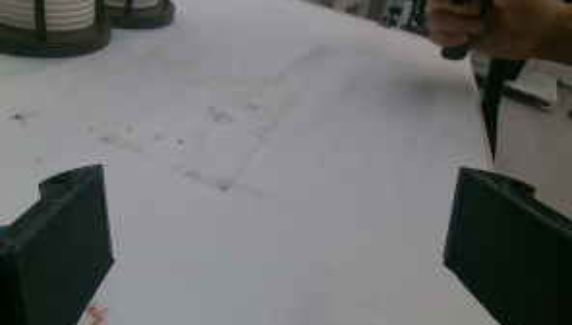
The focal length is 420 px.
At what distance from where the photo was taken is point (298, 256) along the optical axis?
183 millimetres

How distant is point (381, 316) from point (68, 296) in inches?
4.95

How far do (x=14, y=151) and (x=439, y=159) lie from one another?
0.854ft

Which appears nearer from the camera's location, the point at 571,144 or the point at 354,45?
the point at 354,45

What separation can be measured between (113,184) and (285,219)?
0.273 ft

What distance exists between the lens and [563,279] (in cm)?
7.4

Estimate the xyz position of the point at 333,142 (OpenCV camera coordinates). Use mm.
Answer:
(30, -13, 282)

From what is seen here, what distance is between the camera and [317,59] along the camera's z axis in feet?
1.39

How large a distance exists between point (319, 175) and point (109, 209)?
0.391ft

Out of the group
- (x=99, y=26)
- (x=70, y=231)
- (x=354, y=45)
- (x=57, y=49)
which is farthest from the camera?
(x=354, y=45)

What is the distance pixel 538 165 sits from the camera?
6.623 feet

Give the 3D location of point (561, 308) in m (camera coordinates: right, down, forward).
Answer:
(0.046, 0.025, 0.074)

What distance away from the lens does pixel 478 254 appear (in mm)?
95

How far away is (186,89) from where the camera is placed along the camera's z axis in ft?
0.96

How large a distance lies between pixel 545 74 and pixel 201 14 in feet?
11.28

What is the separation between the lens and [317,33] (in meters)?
0.51

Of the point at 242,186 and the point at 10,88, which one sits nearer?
the point at 242,186

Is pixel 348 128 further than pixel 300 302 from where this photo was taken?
Yes

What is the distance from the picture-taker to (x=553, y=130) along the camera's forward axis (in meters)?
2.48

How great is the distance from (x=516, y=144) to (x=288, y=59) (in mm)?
2100

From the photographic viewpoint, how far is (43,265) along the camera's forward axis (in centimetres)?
6.8

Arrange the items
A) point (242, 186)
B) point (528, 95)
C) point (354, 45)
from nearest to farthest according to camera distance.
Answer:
point (242, 186)
point (354, 45)
point (528, 95)

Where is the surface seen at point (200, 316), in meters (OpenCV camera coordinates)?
(-0.031, 0.055, 0.144)
